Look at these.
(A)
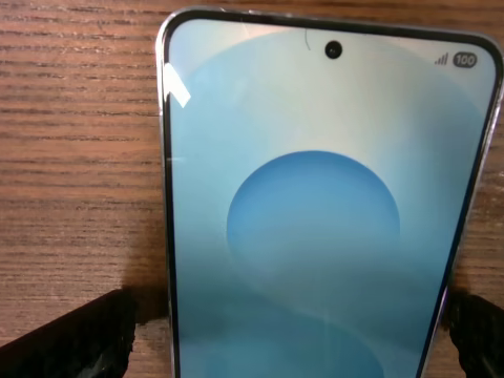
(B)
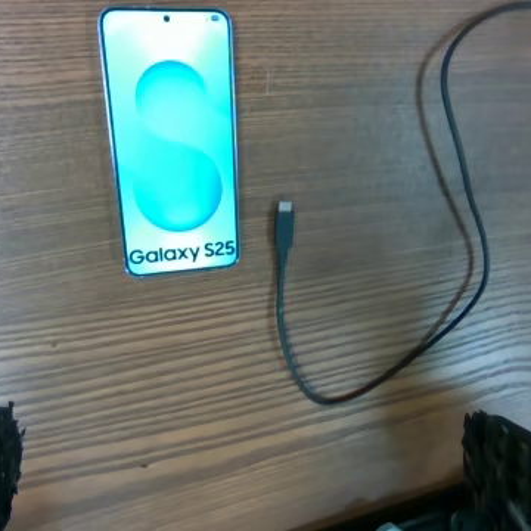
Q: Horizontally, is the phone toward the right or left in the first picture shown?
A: right
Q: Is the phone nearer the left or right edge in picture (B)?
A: left
